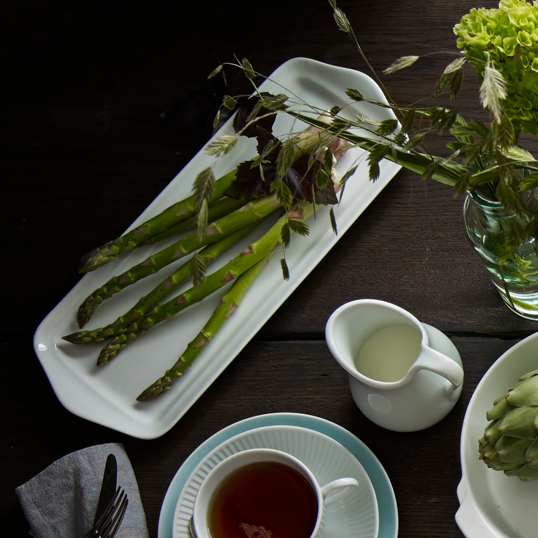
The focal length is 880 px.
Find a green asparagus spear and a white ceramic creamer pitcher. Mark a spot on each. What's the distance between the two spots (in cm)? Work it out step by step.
Green asparagus spear: at (207, 283), depth: about 70.8 cm
White ceramic creamer pitcher: at (397, 362), depth: about 64.9 cm
Gap in the image plane: about 15.5 cm
Depth gap = 70.8 - 64.9 = 5.9 cm
Distance = sqrt(gap in the image plane^2 + depth gap^2) = sqrt(15.5^2 + 5.9^2) = 16.6 cm
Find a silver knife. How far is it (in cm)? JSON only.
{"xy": [107, 486], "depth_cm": 67.3}
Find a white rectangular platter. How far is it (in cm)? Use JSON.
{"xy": [176, 332], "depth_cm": 72.4}
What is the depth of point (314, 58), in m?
0.776
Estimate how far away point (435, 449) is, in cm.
66.4
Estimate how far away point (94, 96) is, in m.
0.803
